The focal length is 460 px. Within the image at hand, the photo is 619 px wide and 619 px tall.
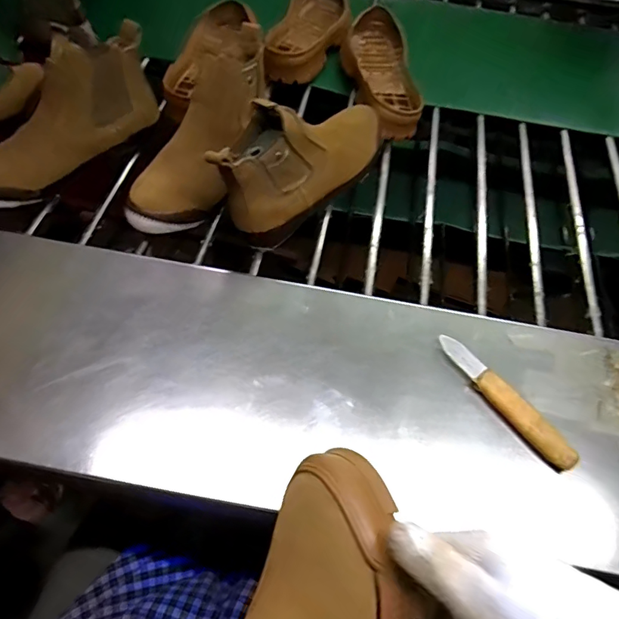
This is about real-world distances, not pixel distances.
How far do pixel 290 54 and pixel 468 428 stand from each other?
65.4cm

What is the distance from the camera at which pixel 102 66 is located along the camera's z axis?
22.05 inches

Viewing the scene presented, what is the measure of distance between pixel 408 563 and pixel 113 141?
0.592m

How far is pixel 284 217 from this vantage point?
55.6 centimetres

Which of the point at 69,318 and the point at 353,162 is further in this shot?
the point at 353,162

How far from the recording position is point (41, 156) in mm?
550

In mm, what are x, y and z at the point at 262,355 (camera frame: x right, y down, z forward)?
(-48, 47, 473)

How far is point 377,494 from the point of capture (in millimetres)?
324

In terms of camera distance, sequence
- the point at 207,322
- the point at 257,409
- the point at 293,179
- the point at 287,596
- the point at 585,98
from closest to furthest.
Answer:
1. the point at 287,596
2. the point at 257,409
3. the point at 207,322
4. the point at 293,179
5. the point at 585,98

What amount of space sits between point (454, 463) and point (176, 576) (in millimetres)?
331

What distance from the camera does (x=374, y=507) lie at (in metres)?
0.316

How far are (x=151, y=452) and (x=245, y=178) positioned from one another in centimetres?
29.3

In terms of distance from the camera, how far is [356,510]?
31.0 cm

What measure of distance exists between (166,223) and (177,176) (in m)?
0.069

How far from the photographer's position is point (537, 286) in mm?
578

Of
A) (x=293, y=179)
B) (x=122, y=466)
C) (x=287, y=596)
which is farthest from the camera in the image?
(x=293, y=179)

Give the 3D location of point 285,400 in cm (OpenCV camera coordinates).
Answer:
(-2.3, 8.8, 44.6)

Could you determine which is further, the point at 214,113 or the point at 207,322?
the point at 214,113

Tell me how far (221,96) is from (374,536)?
51.7 centimetres

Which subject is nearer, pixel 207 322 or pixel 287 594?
pixel 287 594

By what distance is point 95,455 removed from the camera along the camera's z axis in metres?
0.400

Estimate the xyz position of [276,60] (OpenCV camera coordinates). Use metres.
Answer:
(-0.054, -0.406, 0.753)

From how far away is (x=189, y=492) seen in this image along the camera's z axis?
15.73 inches
